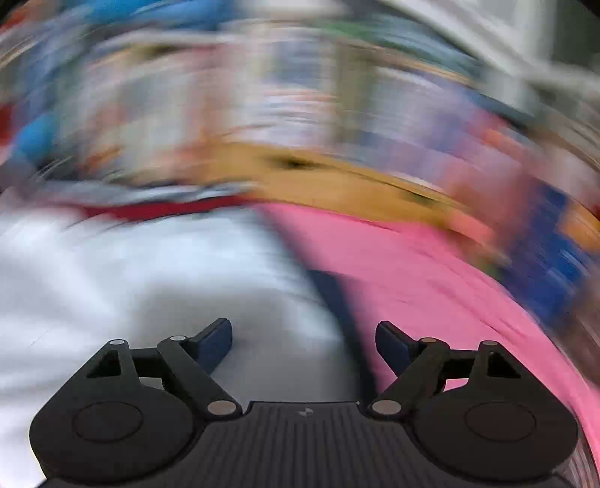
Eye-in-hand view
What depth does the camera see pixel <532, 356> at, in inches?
9.2 in
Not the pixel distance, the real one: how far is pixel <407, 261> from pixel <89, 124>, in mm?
525 mm
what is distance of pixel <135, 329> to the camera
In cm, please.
12.9 cm
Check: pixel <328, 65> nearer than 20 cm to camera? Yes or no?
no
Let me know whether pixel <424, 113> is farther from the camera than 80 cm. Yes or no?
no
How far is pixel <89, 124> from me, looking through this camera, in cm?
30.6 cm
